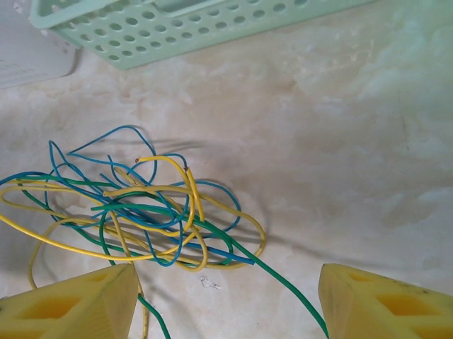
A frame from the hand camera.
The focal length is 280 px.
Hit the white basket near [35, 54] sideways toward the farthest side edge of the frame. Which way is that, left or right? Right
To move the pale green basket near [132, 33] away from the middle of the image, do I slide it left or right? Left
